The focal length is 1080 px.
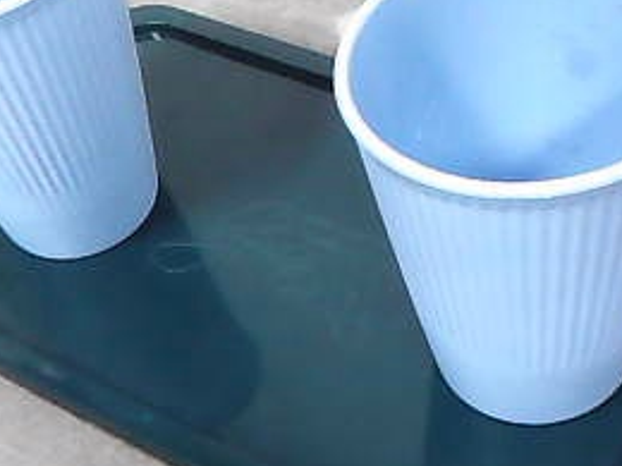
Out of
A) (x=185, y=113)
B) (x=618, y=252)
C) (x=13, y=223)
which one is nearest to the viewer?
(x=618, y=252)

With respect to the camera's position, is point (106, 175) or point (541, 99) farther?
point (106, 175)

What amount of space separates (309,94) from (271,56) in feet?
0.074

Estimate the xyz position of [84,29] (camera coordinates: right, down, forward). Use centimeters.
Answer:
(-6.2, -5.5, 30.2)

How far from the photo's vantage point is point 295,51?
41.5cm

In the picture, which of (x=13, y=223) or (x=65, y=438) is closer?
(x=65, y=438)

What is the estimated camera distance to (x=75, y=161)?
0.329 m

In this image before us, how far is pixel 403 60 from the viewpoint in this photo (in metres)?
0.268

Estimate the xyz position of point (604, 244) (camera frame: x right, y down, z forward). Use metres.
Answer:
(0.062, 0.003, 0.231)

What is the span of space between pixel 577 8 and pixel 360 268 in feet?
0.363

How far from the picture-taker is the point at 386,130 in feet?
0.853

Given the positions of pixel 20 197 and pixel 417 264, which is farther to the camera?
pixel 20 197

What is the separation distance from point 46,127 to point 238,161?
8.9 cm

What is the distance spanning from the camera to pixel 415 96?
0.275 meters

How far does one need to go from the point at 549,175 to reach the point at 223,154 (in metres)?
0.131

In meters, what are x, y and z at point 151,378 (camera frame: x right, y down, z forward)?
(-0.049, 0.045, 0.330)

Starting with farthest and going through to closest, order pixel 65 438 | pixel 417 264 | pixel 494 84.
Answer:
1. pixel 65 438
2. pixel 494 84
3. pixel 417 264

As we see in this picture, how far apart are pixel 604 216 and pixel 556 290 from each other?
0.088ft

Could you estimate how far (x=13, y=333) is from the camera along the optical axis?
0.350 meters

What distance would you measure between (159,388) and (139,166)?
76 mm

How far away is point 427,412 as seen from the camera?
1.008 feet

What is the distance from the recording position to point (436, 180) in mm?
220

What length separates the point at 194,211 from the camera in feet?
1.230
